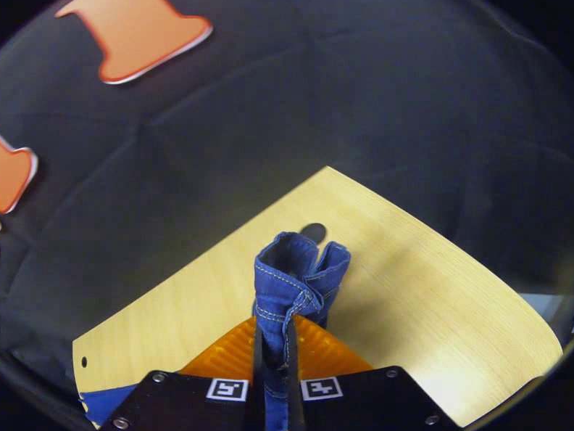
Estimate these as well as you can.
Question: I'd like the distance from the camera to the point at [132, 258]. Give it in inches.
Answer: 14.2 in

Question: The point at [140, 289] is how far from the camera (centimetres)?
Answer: 42.8 cm

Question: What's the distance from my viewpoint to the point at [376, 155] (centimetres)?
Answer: 46.3 cm

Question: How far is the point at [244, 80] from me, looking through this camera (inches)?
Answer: 10.2 in

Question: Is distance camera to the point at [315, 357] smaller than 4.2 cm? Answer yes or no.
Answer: no

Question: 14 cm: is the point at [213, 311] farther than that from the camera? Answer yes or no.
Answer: yes

